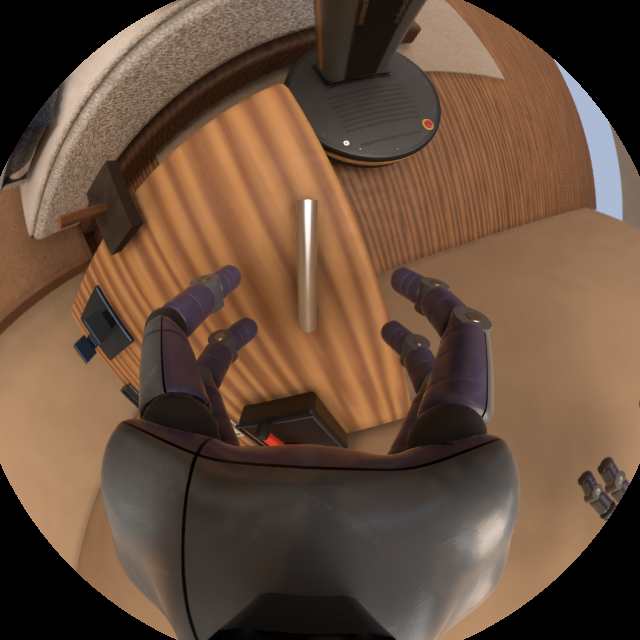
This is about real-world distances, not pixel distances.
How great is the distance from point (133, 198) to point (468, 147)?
1345 millimetres

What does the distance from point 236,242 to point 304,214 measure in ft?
0.292

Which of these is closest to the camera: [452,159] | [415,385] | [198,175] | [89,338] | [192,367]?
[192,367]

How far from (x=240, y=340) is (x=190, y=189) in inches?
7.67

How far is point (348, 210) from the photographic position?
203 millimetres

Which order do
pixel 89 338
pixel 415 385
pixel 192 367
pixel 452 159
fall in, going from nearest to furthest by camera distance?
pixel 192 367 < pixel 415 385 < pixel 89 338 < pixel 452 159

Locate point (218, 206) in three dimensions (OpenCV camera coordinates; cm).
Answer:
(-11.4, -12.8, 19.6)

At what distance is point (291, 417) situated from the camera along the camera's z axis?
30.6cm

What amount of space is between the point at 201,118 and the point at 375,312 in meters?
1.237

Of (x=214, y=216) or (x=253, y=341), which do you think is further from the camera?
(x=253, y=341)

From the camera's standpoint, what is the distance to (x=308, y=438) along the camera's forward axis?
350 mm

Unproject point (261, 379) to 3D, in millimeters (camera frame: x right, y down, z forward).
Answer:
(-98, 100, 336)

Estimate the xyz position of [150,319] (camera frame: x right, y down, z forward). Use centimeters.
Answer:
(-7.6, 0.0, 7.3)

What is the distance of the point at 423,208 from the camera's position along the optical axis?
85.9 centimetres

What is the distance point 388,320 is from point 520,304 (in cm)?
57.5

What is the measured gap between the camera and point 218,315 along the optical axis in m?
0.272

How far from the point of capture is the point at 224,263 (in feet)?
0.762

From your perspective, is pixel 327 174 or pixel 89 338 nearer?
pixel 327 174

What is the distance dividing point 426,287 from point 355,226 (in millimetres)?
134

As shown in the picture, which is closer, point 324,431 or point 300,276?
point 300,276

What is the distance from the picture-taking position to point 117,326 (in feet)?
0.903

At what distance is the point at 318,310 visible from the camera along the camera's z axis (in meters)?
0.265

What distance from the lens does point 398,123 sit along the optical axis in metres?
0.474
